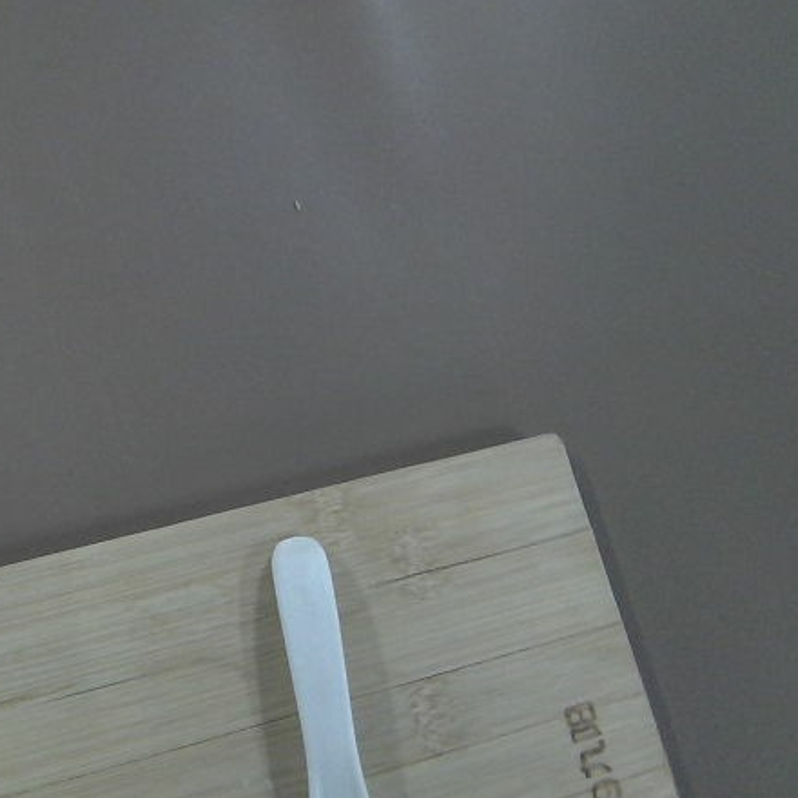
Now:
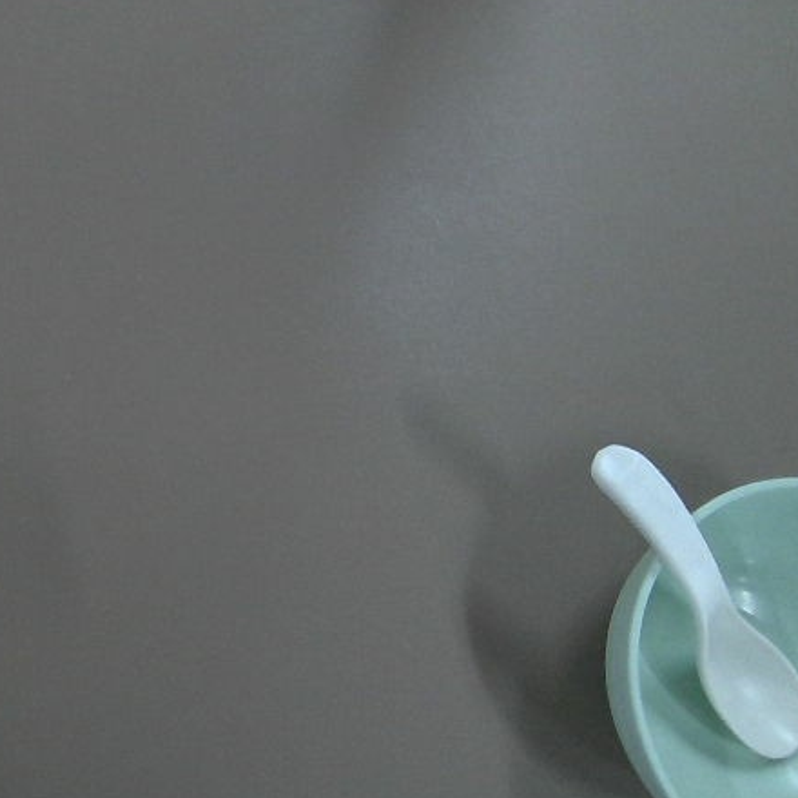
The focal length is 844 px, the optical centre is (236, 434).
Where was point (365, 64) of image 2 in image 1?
out of view
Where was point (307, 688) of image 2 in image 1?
out of view
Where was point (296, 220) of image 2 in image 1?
out of view
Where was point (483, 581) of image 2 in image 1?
out of view
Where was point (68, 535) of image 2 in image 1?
[704, 408]
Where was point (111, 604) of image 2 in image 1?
[759, 473]
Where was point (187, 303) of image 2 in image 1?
[754, 171]
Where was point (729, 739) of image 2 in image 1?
out of view
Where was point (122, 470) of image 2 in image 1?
[737, 340]
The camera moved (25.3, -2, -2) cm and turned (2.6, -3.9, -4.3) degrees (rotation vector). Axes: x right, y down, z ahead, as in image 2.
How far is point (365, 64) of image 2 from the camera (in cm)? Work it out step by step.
In image 1: out of view, so can't triangulate
Depth ~ 37.5 cm
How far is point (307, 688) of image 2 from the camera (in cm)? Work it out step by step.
In image 1: out of view, so can't triangulate
Depth ~ 30.8 cm
